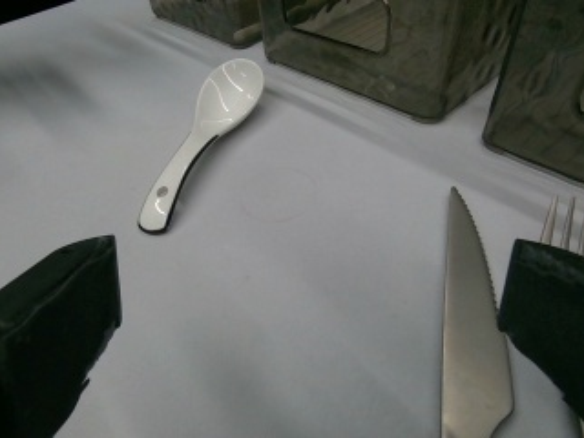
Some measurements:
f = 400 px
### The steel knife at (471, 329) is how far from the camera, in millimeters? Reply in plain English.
About 142 millimetres from the camera.

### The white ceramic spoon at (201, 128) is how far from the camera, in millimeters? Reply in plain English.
About 230 millimetres from the camera.

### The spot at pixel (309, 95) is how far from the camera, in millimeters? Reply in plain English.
About 261 millimetres from the camera.

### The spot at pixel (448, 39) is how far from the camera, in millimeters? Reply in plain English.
About 196 millimetres from the camera.

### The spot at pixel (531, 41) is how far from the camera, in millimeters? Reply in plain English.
About 167 millimetres from the camera.

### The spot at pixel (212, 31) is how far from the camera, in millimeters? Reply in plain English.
About 336 millimetres from the camera.

